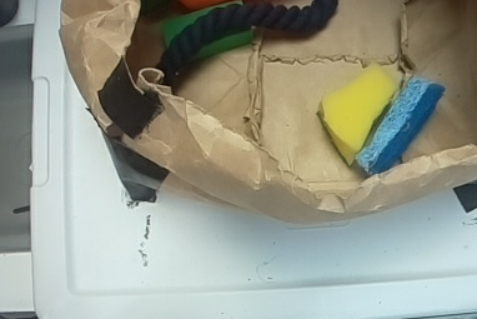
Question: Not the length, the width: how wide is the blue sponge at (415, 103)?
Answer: 2.3 centimeters

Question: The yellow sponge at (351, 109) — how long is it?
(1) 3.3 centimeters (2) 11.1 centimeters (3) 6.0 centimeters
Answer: 3

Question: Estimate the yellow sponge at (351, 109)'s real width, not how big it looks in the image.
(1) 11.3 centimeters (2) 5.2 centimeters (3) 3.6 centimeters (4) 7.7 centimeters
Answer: 3

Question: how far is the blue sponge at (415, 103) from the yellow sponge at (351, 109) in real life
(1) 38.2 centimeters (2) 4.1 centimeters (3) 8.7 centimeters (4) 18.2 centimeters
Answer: 2

